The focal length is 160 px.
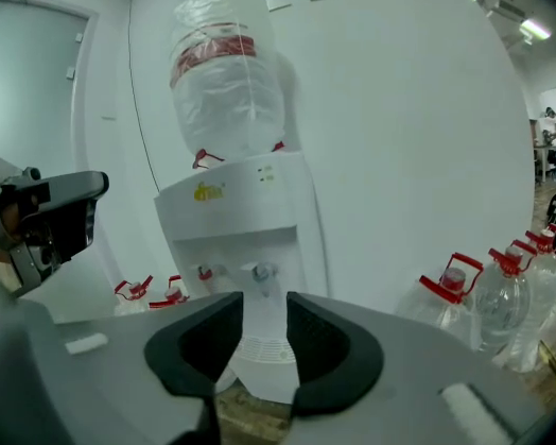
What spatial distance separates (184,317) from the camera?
0.218ft

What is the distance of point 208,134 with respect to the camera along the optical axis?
0.26 meters

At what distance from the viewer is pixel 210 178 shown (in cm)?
22.2

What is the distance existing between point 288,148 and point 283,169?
0.934 ft

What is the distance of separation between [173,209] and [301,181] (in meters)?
0.23

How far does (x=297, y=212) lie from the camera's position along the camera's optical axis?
0.22 meters

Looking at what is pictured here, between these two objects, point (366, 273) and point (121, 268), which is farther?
point (121, 268)

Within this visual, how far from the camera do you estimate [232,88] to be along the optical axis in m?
0.22

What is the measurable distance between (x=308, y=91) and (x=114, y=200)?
1.01 m

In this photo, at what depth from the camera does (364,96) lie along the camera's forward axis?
358 mm

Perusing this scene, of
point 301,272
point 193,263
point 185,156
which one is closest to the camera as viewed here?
point 301,272

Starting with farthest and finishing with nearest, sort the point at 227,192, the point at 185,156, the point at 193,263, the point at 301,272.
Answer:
the point at 185,156 > the point at 193,263 > the point at 301,272 > the point at 227,192

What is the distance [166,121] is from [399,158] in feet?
2.83

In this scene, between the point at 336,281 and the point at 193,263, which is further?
the point at 336,281

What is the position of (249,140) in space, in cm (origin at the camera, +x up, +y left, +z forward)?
(14.9, 4.9, 26.5)

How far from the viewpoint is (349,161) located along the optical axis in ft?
1.38

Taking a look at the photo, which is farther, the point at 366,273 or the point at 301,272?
the point at 366,273

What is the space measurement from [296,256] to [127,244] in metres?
0.91

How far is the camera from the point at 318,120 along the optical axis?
0.41 m

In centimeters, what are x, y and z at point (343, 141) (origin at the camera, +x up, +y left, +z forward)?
(22.6, -19.0, 41.1)

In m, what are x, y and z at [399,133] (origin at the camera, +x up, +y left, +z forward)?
(0.249, -0.358, 0.369)

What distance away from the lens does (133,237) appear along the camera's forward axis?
670 mm

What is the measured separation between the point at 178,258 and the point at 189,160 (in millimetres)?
415
